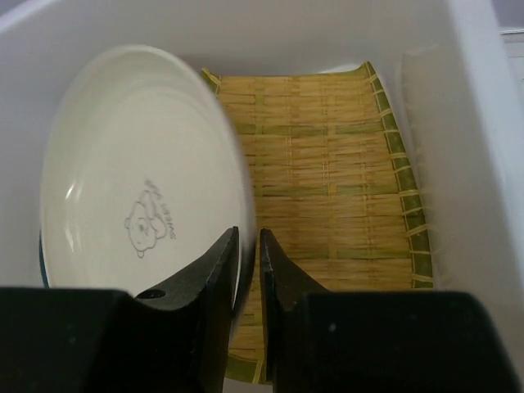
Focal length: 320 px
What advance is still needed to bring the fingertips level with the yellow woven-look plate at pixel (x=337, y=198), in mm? Close to 65 mm.
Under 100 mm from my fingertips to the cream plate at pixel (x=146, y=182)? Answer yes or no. yes
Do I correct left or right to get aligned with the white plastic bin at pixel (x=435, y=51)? The white plastic bin at pixel (x=435, y=51)? right.
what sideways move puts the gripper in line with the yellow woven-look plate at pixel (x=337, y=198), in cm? Just about 6.0 cm right.
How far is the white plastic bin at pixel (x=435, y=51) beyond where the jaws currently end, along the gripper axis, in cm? Close to 4.0 cm.
